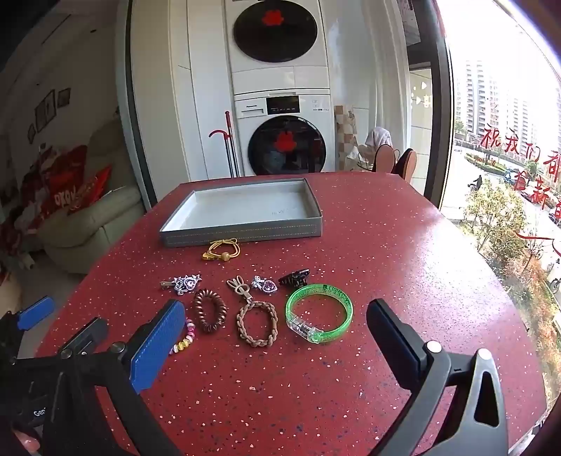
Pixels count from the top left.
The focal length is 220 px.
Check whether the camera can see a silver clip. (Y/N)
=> Y.
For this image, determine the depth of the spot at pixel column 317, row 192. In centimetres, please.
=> 52.2
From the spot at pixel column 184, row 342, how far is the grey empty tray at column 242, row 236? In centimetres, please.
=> 20.1
